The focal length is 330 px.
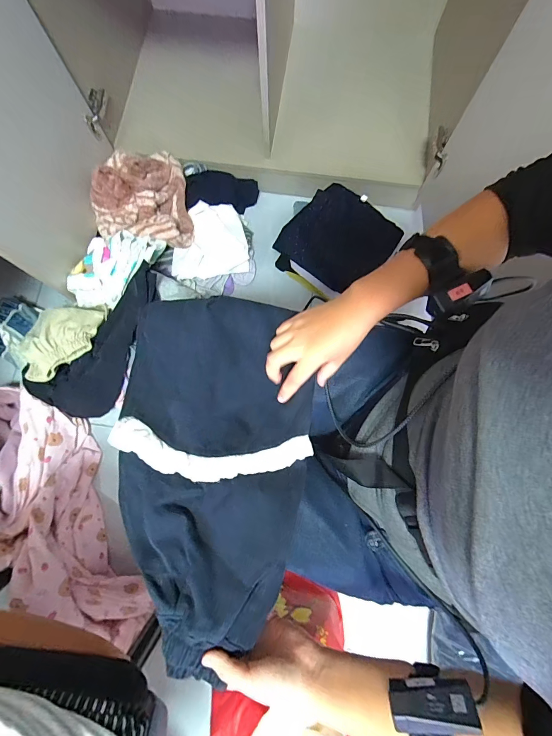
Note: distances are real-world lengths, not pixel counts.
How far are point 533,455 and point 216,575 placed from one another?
13.22 inches

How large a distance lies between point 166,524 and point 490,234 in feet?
1.64

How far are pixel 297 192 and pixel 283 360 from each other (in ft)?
2.72

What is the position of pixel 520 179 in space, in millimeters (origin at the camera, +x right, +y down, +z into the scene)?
(250, -193, 334)

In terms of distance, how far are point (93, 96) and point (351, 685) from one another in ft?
4.27

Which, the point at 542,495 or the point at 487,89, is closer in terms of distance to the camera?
the point at 542,495

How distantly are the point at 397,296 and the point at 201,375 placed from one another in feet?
0.82

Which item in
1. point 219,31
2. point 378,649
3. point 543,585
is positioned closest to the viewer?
point 543,585

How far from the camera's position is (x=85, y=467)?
2.834 ft

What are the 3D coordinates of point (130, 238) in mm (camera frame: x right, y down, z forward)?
(-373, -333, 836)

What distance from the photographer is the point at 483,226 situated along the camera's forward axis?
37.0 cm

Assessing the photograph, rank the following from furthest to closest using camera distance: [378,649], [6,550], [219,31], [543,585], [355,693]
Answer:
[219,31] > [378,649] > [6,550] > [355,693] > [543,585]

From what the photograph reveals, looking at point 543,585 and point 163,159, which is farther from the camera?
point 163,159

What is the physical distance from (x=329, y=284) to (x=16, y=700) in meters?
0.86

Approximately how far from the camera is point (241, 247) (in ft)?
3.02

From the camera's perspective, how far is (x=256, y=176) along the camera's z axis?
39.00 inches

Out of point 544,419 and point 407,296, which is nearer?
point 544,419

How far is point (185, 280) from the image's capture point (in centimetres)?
88.9

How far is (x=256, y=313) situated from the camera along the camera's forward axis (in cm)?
44.0

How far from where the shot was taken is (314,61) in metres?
1.21

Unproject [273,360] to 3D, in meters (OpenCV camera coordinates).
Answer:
(-0.003, -0.009, 0.401)

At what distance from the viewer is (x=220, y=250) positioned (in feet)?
2.96

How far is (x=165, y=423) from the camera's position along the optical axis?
39.1 cm
